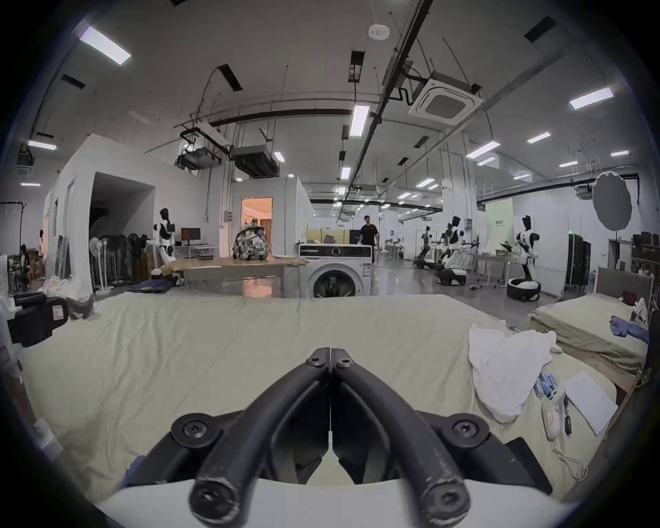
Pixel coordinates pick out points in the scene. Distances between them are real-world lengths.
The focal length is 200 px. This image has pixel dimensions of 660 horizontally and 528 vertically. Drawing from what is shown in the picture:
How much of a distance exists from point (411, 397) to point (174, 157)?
7.221m

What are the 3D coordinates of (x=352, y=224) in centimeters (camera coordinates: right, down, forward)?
(94.9, -164.6, 793.0)

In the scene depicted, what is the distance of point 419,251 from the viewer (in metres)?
7.023

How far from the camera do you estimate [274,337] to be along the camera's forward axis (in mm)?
580

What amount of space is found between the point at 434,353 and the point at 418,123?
754.3 centimetres

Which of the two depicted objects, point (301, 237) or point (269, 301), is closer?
point (269, 301)

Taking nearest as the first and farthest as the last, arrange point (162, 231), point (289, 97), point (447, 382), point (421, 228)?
point (447, 382), point (162, 231), point (289, 97), point (421, 228)

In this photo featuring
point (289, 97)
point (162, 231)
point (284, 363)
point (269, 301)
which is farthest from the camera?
point (289, 97)

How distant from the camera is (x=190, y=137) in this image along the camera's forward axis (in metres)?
3.788

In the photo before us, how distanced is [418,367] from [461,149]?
7997 millimetres

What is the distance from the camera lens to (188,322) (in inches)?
23.17

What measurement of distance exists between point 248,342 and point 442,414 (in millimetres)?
537

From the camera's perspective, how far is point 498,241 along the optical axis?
3.674 meters

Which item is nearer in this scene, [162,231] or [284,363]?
[284,363]

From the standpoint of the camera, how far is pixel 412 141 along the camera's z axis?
21.464 ft

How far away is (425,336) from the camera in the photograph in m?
0.572

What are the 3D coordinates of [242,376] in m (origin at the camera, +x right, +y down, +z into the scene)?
(-0.202, 0.261, 0.376)

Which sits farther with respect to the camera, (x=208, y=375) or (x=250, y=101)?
(x=250, y=101)

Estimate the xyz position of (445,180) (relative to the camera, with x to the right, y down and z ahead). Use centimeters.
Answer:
(419.0, -304.3, 588.0)

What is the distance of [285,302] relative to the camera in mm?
937

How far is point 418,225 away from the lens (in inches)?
282.86

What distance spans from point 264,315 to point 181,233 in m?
5.304

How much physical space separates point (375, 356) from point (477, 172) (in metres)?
8.653
